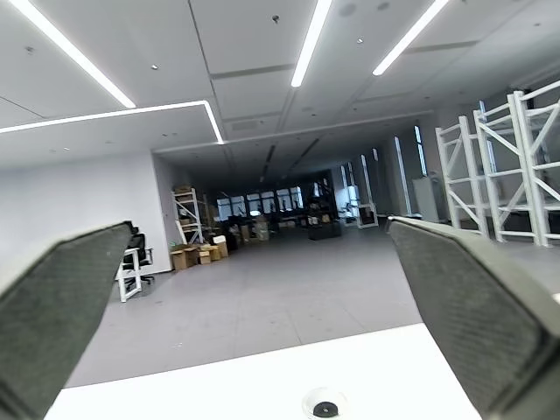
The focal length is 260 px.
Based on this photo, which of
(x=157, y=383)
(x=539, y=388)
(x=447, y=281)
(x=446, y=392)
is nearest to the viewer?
(x=539, y=388)

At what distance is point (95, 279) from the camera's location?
0.235 feet

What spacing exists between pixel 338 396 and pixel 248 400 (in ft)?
0.403

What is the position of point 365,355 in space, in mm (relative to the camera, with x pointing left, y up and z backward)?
(-139, -214, -422)

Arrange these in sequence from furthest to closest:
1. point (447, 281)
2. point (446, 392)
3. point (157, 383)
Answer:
point (157, 383), point (446, 392), point (447, 281)

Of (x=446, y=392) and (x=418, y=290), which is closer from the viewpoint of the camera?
(x=418, y=290)

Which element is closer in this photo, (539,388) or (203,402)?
(539,388)

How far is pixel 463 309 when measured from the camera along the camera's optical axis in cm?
6.1

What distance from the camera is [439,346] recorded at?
7.1 cm

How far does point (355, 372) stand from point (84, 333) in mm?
407

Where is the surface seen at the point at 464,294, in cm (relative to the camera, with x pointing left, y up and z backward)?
(-4.2, -1.7, -6.0)

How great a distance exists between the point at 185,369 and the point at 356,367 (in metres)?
0.288

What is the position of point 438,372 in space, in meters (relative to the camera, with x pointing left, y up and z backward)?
(-0.218, -0.205, -0.359)

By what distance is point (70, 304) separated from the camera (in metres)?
0.063

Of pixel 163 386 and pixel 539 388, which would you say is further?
pixel 163 386

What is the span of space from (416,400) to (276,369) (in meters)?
0.198

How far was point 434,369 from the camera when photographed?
365mm

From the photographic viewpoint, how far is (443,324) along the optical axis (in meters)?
0.068

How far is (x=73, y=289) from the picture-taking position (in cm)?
6.3

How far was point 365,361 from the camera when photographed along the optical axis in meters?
0.407

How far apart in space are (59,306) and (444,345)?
0.093 metres

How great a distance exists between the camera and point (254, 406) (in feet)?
1.156

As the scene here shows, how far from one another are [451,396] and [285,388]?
207mm
